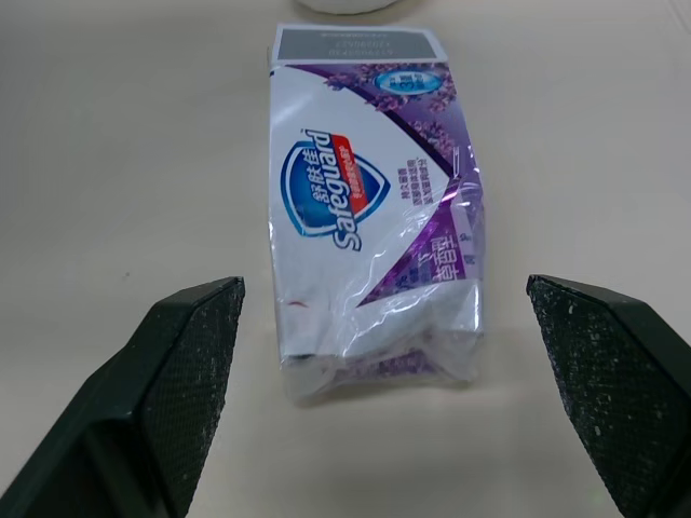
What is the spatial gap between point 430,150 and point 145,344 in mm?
94

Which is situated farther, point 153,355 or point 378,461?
point 378,461

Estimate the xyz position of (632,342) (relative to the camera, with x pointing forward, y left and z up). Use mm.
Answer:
(66, -45, -13)

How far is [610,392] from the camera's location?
7.1cm

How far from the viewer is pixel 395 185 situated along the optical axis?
0.120 m

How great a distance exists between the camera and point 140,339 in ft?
0.216

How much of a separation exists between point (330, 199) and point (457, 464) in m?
0.078

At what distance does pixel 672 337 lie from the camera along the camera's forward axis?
0.217ft

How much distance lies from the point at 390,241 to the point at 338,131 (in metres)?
0.040

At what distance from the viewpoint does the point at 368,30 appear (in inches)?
6.22

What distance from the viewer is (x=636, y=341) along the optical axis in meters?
0.065

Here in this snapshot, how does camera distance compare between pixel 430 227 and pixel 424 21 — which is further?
pixel 424 21

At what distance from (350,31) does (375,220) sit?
86 mm

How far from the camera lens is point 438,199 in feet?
0.386

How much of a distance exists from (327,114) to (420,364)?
0.261 ft

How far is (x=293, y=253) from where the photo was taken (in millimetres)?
111

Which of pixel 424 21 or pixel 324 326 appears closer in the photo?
pixel 324 326

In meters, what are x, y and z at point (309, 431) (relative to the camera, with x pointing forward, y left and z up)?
(0.114, 0.011, -0.047)

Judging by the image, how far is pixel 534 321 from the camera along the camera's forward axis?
128 millimetres

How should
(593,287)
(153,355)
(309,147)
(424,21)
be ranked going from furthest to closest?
(424,21) > (309,147) > (593,287) > (153,355)

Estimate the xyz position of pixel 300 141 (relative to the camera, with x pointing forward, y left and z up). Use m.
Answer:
(0.125, 0.014, 0.035)

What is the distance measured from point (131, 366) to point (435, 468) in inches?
3.26

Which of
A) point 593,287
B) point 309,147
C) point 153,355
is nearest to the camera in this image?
point 153,355
